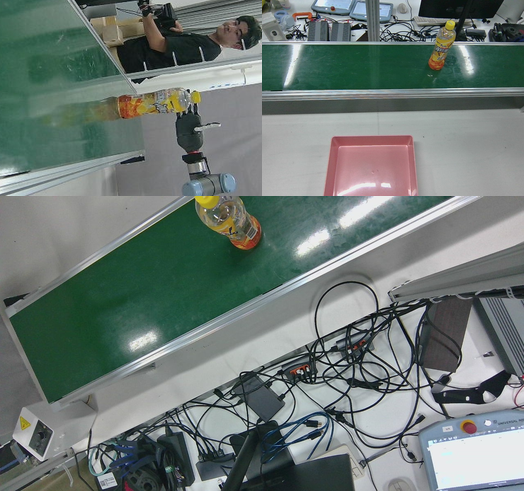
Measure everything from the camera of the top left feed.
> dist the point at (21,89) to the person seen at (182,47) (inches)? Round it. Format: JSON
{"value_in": 68}
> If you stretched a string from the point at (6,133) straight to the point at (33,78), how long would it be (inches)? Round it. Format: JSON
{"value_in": 3}
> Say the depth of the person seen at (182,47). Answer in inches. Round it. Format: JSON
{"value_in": 76}
